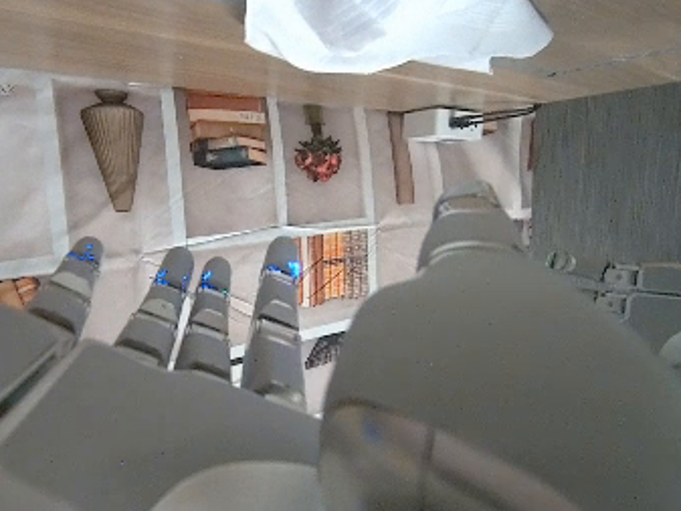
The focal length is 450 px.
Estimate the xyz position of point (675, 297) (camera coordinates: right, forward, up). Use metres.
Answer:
(0.257, 0.437, -0.033)

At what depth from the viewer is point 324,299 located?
0.742 meters

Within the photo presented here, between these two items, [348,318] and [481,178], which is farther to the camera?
[481,178]

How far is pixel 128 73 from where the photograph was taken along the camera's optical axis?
46.6 cm

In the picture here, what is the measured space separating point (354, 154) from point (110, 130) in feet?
1.328

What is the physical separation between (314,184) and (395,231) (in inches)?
7.74

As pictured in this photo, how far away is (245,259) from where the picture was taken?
0.635 metres

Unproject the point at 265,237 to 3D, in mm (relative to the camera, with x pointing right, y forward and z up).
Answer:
(-114, 656, 25)

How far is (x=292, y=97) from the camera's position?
660mm

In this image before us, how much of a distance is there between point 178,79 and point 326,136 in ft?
0.898

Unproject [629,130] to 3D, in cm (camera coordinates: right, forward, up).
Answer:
(94.0, 183.8, 39.2)

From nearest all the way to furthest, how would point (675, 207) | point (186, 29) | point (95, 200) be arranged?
1. point (186, 29)
2. point (95, 200)
3. point (675, 207)

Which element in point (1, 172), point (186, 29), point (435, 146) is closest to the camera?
point (186, 29)

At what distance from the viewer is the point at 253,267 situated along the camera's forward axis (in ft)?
2.116

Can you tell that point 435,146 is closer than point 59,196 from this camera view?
No

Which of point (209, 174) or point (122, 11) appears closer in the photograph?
point (122, 11)

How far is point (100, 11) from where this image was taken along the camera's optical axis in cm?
30.7

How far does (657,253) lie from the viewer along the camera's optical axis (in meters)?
1.818

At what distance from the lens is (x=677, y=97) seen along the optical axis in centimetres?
174.7

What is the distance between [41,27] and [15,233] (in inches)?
8.53

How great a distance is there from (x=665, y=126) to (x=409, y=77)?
151.3 centimetres

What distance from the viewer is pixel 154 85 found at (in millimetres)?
527

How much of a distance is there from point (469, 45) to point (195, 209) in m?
0.348
